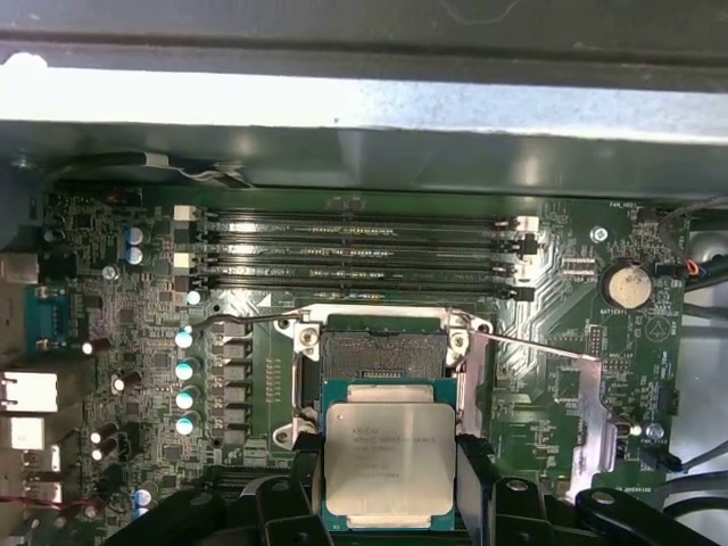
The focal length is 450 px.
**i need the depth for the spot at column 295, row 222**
0.210 metres

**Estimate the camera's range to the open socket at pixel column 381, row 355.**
0.213 metres

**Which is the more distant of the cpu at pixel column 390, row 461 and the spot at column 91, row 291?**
The spot at column 91, row 291

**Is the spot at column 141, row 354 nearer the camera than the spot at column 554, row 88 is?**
No

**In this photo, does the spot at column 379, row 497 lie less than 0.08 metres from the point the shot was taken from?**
No

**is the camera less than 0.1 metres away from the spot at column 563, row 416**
No

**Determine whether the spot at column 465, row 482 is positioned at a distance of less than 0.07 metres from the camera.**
No

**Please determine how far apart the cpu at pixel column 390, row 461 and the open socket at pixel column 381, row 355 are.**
0.073 metres

